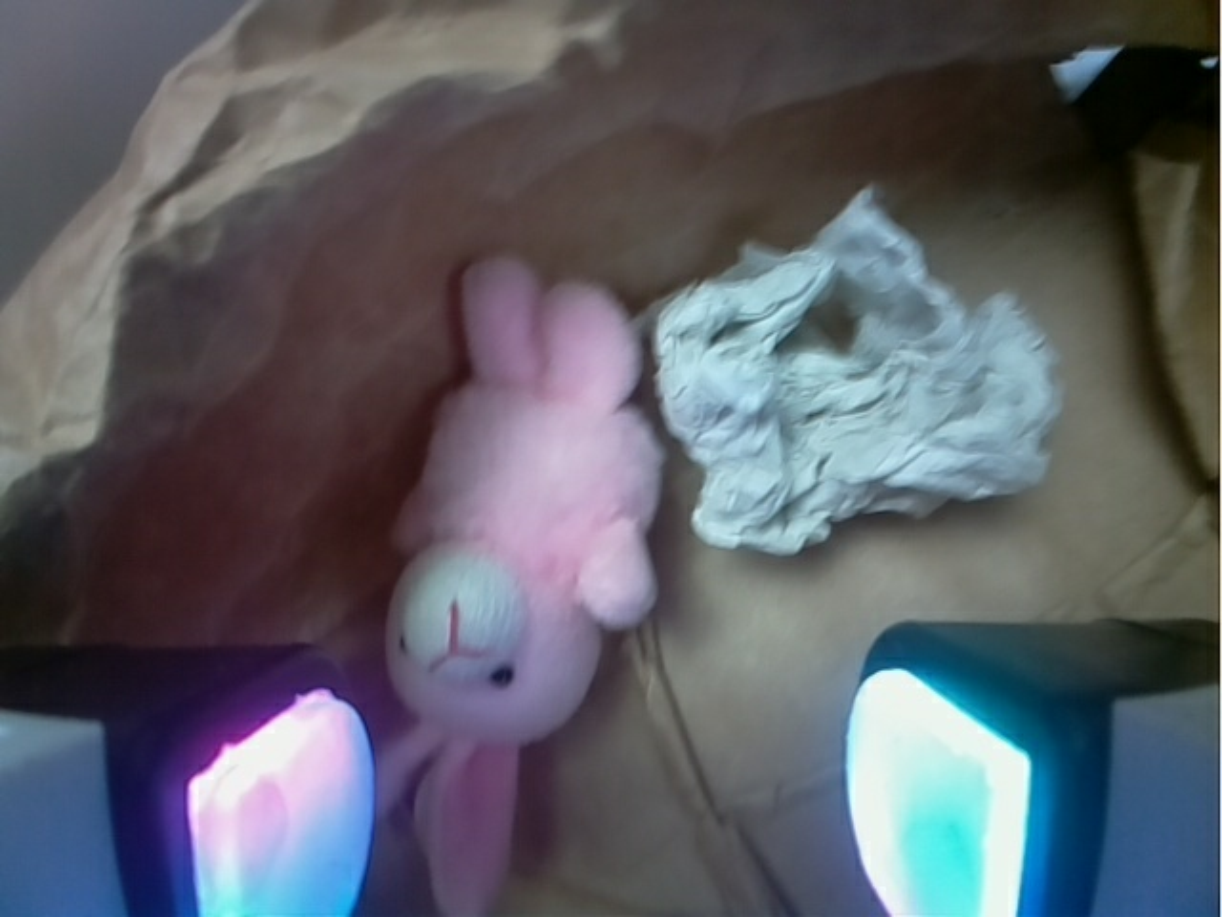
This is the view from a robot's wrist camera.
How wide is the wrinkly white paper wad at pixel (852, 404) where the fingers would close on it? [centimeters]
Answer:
4.8 centimeters
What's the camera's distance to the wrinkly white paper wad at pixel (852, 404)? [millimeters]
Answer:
100 millimeters
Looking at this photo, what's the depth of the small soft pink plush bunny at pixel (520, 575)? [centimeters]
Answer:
9.5 centimeters
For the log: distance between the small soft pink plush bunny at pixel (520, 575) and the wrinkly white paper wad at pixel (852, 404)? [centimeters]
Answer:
5.9 centimeters
